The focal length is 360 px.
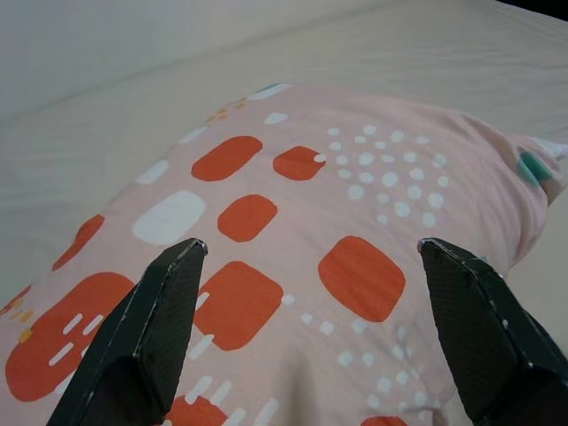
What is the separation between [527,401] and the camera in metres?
0.067

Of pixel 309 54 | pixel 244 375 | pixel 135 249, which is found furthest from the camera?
pixel 309 54

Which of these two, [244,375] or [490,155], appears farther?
[490,155]

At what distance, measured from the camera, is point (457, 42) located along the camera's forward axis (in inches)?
33.05

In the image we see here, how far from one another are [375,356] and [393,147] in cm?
18.9

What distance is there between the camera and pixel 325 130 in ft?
1.155

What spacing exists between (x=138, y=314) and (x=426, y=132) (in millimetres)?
334

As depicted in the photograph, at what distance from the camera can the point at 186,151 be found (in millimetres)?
354

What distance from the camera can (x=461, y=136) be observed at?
1.136 ft

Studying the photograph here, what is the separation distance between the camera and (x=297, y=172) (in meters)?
0.311

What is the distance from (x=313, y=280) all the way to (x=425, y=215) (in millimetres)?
113

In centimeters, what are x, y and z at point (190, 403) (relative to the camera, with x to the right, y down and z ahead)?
(-5.5, 10.7, 20.0)

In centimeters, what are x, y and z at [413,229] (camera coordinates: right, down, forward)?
(9.8, 1.3, 28.2)

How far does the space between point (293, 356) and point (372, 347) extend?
5.2 cm

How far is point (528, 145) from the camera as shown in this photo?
0.349 metres

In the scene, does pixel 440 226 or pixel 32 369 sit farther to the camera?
pixel 440 226

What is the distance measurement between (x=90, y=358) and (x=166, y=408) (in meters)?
0.022

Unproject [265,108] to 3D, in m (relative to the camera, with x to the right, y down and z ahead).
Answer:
(-0.025, -0.116, 0.397)

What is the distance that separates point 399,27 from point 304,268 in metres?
0.852

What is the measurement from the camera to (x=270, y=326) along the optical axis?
0.227 m

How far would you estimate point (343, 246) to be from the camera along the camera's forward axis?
10.43 inches

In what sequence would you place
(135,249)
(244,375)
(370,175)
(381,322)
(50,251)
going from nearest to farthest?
(244,375)
(381,322)
(135,249)
(370,175)
(50,251)
